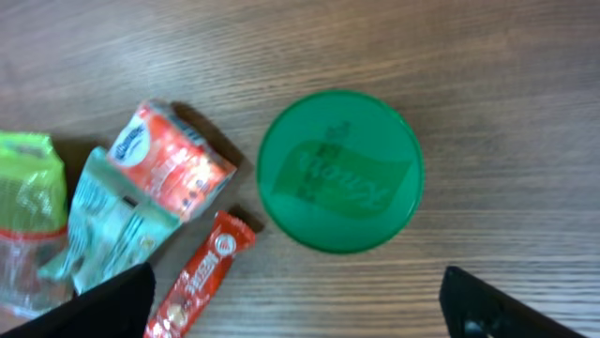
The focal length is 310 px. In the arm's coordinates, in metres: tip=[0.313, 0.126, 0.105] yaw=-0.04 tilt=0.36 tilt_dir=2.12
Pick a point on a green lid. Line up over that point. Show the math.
Green lid: at (340, 173)
Going straight down, the gripper lands at: (310, 247)
Error right in the picture ≈ 0.011 m
Error up in the picture ≈ 0.030 m
Picture right, in the arm's axes = (cos(yaw), sin(yaw)) = (cos(-0.04), sin(-0.04)) = (0.999, -0.040)
Picture up, in the arm's axes = (-sin(yaw), cos(yaw)) = (0.040, 0.999)
Move = error right · picture right + error up · picture up = 0.011 · (0.999, -0.040) + 0.030 · (0.040, 0.999) = (0.012, 0.030) m
Target = tip + move = (0.313, 0.126) + (0.012, 0.030) = (0.325, 0.156) m
Length of the move = √(0.012² + 0.030²) = 0.032 m
Already lined up (within 0.02 m)? 0.032 ≥ 0.02, so no
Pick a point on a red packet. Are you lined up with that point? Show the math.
Red packet: at (230, 239)
Going straight down, the gripper lands at: (310, 247)
Error right in the picture ≈ -0.069 m
Error up in the picture ≈ -0.030 m (as if seen from straight overhead; perspective puts the point's pixel above the landing spot)
Picture right, in the arm's axes = (cos(yaw), sin(yaw)) = (cos(-0.04), sin(-0.04)) = (0.999, -0.040)
Picture up, in the arm's axes = (-sin(yaw), cos(yaw)) = (0.040, 0.999)
Move = error right · picture right + error up · picture up = -0.069 · (0.999, -0.040) + (-0.030) · (0.040, 0.999) = (-0.070, -0.027) m
Target = tip + move = (0.313, 0.126) + (-0.070, -0.027) = (0.243, 0.099) m
Length of the move = √((-0.070)² + (-0.027)²) = 0.075 m
Lined up (within 0.02 m)? 0.075 ≥ 0.02, so no
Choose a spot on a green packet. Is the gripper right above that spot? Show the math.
Green packet: at (122, 226)
Going straight down, the gripper lands at: (310, 247)
Error right in the picture ≈ -0.140 m
Error up in the picture ≈ -0.020 m (as if seen from straight overhead; perspective puts the point's pixel above the landing spot)
Picture right, in the arm's axes = (cos(yaw), sin(yaw)) = (cos(-0.04), sin(-0.04)) = (0.999, -0.040)
Picture up, in the arm's axes = (-sin(yaw), cos(yaw)) = (0.040, 0.999)
Move = error right · picture right + error up · picture up = -0.140 · (0.999, -0.040) + (-0.020) · (0.040, 0.999) = (-0.141, -0.014) m
Target = tip + move = (0.313, 0.126) + (-0.141, -0.014) = (0.172, 0.112) m
Length of the move = √((-0.141)² + (-0.014)²) = 0.142 m
Lined up (within 0.02 m)? 0.142 ≥ 0.02, so no
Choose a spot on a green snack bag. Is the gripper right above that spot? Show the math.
Green snack bag: at (32, 167)
Going straight down, the gripper lands at: (310, 247)
Error right in the picture ≈ -0.221 m
Error up in the picture ≈ 0.017 m
Picture right, in the arm's axes = (cos(yaw), sin(yaw)) = (cos(-0.04), sin(-0.04)) = (0.999, -0.040)
Picture up, in the arm's axes = (-sin(yaw), cos(yaw)) = (0.040, 0.999)
Move = error right · picture right + error up · picture up = -0.221 · (0.999, -0.040) + 0.017 · (0.040, 0.999) = (-0.220, 0.026) m
Target = tip + move = (0.313, 0.126) + (-0.220, 0.026) = (0.093, 0.152) m
Length of the move = √((-0.220)² + 0.026²) = 0.222 m
Lined up (within 0.02 m)? 0.222 ≥ 0.02, so no
